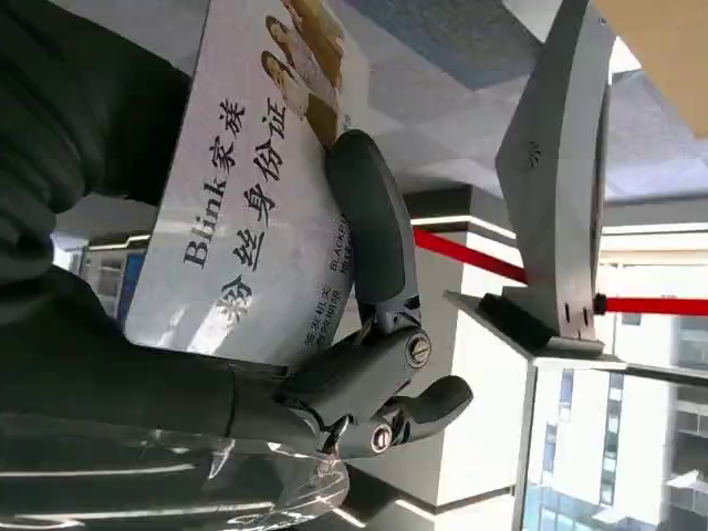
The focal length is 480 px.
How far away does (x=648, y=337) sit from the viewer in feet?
10.311

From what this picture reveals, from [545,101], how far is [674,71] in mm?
917

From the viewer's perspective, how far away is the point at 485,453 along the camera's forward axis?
3.210 meters

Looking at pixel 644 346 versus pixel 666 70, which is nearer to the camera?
pixel 666 70

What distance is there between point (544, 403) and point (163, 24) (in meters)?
3.421

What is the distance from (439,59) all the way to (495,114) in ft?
1.654

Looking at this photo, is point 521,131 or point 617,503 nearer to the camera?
point 521,131

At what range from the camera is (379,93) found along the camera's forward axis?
2177mm

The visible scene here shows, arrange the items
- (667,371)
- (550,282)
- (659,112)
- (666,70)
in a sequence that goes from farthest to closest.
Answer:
(667,371)
(659,112)
(550,282)
(666,70)

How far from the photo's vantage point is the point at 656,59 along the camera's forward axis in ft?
1.243

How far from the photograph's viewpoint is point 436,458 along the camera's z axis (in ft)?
9.672

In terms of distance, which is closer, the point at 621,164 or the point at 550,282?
the point at 550,282

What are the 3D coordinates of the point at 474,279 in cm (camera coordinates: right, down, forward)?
(81.5, 9.4, 319.4)

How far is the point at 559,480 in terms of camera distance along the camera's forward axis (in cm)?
338.9

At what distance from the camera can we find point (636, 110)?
1913 mm

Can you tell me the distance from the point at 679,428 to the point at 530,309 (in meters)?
2.564

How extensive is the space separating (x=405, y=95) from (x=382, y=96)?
0.364 feet

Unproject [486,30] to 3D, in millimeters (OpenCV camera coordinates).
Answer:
(446, -792, 1583)

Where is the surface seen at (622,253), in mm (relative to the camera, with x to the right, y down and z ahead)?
(2054, -89, 3518)

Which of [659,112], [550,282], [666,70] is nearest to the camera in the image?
[666,70]

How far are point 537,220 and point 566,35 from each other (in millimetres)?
504

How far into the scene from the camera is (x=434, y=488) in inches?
115.11

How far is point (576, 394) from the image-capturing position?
11.192 ft
